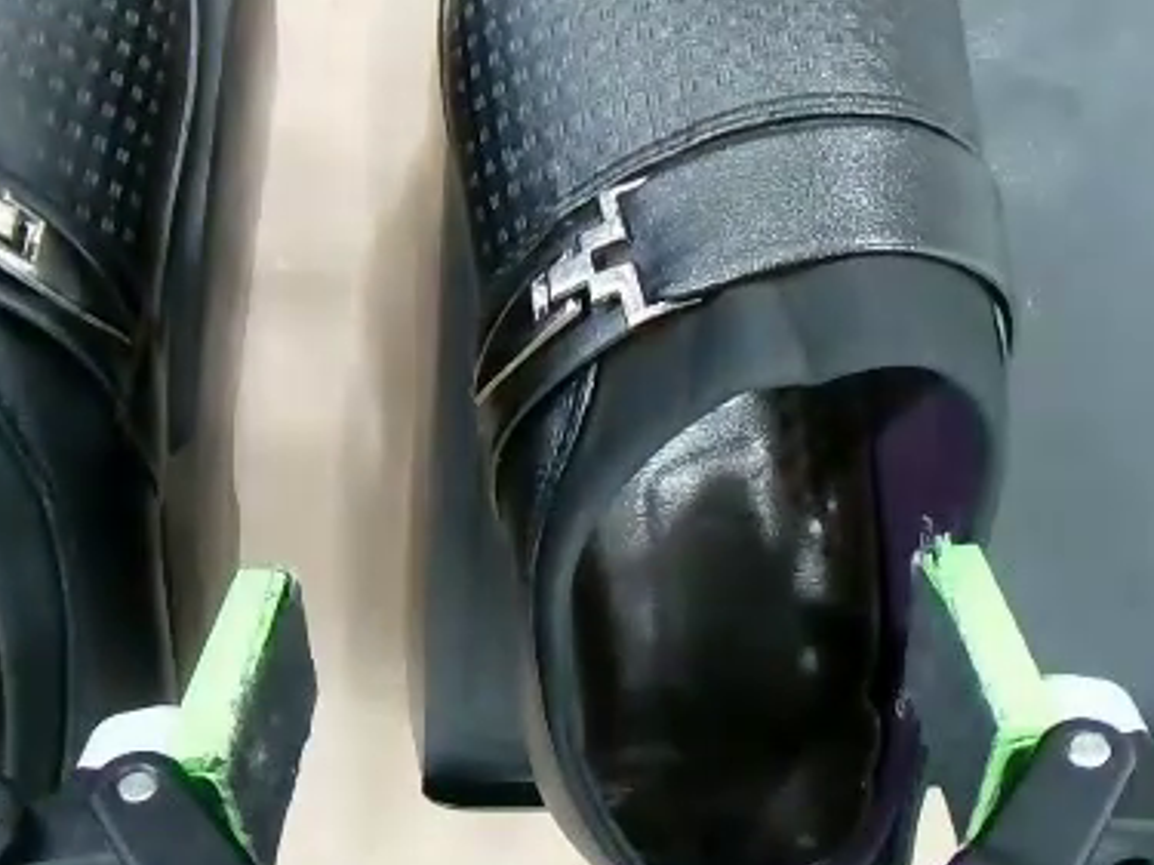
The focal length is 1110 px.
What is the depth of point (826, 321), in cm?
14.1
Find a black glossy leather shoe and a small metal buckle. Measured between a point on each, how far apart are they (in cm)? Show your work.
Black glossy leather shoe: pixel (733, 189), depth ~ 15.3 cm
Small metal buckle: pixel (577, 281), depth ~ 16.0 cm
Offset in the image plane ~ 2.5 cm
Depth offset = 16.0 - 15.3 = 0.7 cm
Total distance = sqrt(offset in the image plane**2 + depth offset**2) = sqrt(2.5**2 + 0.7**2) = 2.6 cm
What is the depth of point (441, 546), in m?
0.239
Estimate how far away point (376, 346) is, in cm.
31.2
